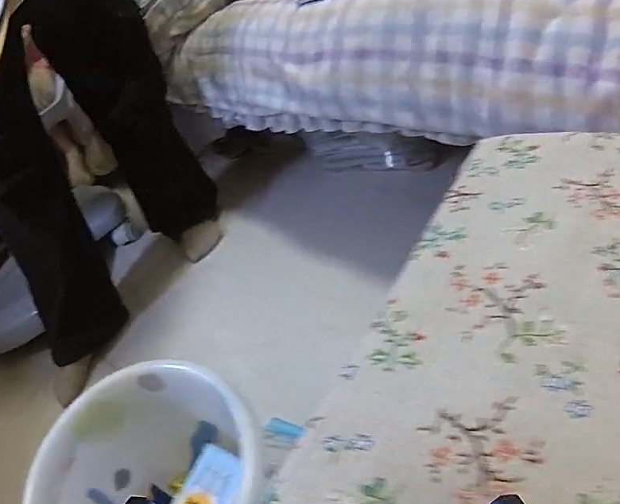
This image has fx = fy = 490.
In this image, the depth of the spot at pixel (523, 52) is roughly 0.426 m.
Depth comparison of the spot at pixel (571, 500) and the spot at pixel (97, 129): the farther is the spot at pixel (97, 129).
Between the spot at pixel (97, 129) and the spot at pixel (523, 52), the distance is 0.796 m.
The depth of the spot at pixel (22, 442) is 0.778 m.
The real-world distance between the spot at pixel (22, 442) and the spot at pixel (8, 411) is approximately 0.134 m.
